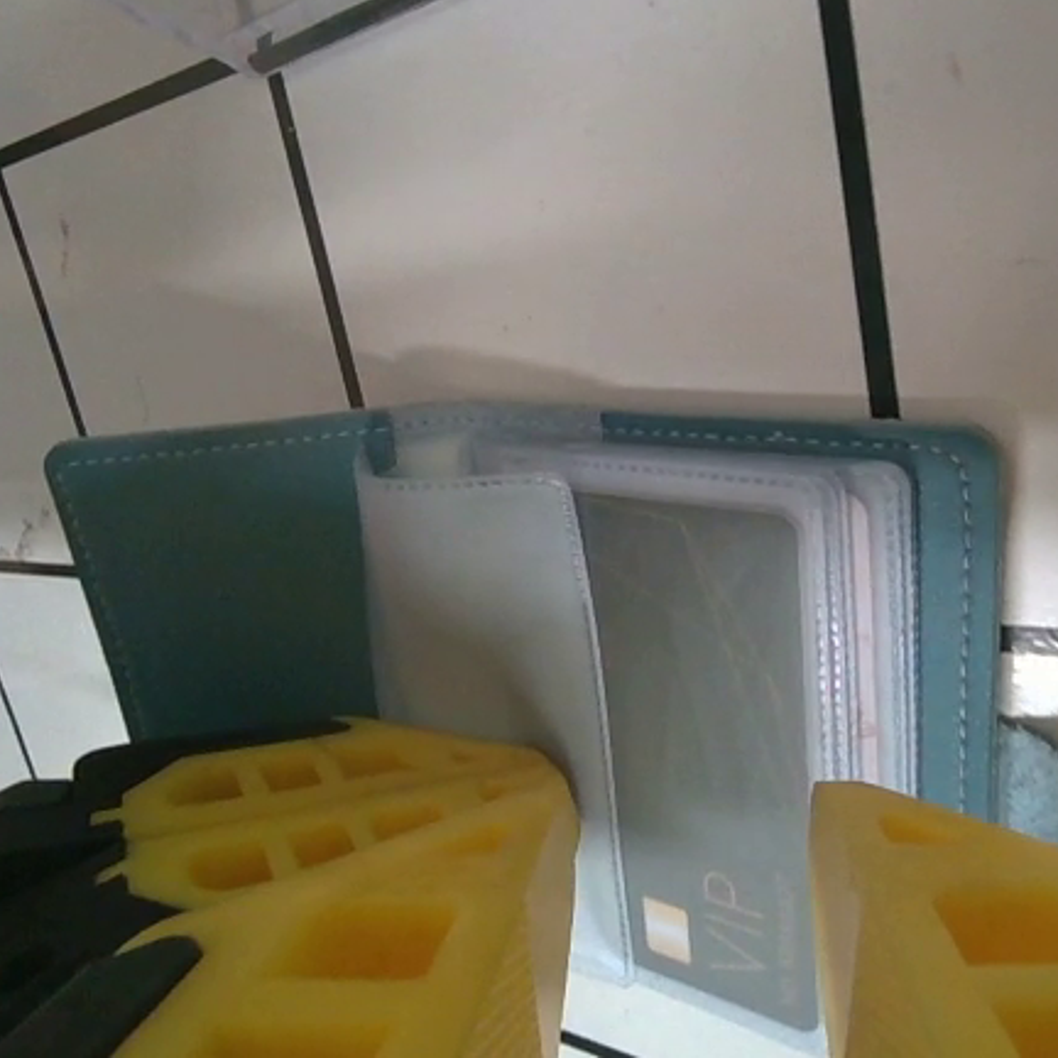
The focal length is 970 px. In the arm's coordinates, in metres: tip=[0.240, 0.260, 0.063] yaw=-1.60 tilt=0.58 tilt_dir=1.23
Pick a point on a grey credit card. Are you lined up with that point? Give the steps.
Grey credit card: at (706, 716)
Where the gripper would land: (852, 664)
Error right in the picture ≈ -0.022 m
Error up in the picture ≈ -0.014 m
Picture right, in the arm's axes = (cos(yaw), sin(yaw)) = (cos(-1.60), sin(-1.60)) = (-0.029, -1.000)
Picture up, in the arm's axes = (-sin(yaw), cos(yaw)) = (1.000, -0.029)
Move = error right × picture right + error up × picture up = -0.022 × (-0.029, -1.000) + (-0.014) × (1.000, -0.029) = (-0.013, 0.022) m
New position = tip + move = (0.240, 0.260) + (-0.013, 0.022) = (0.227, 0.282) m
Length of the move = √((-0.013)² + 0.022²) = 0.026 m
Lined up (within 0.02 m)? 0.026 ≥ 0.02, so no
